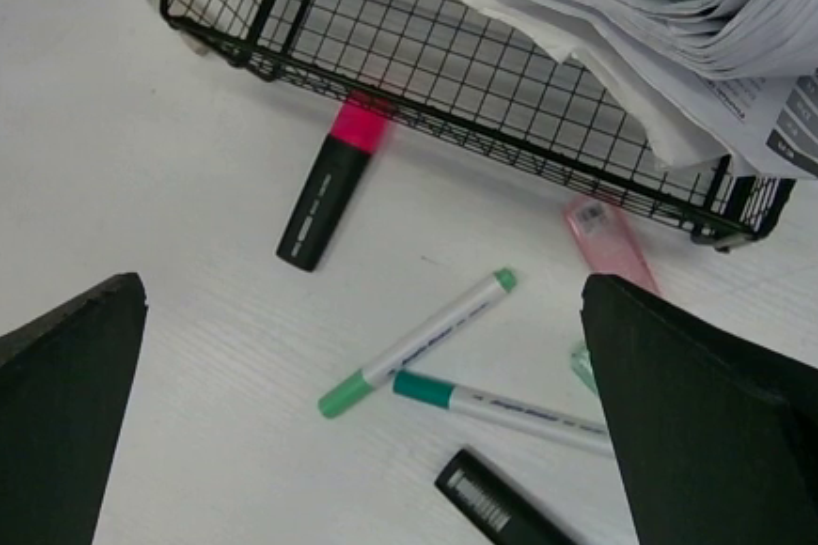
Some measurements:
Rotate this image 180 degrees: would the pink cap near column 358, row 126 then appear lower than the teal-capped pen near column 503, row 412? yes
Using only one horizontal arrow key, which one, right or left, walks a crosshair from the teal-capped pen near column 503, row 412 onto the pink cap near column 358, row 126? left
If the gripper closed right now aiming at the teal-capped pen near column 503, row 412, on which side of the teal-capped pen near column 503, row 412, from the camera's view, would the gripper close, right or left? left
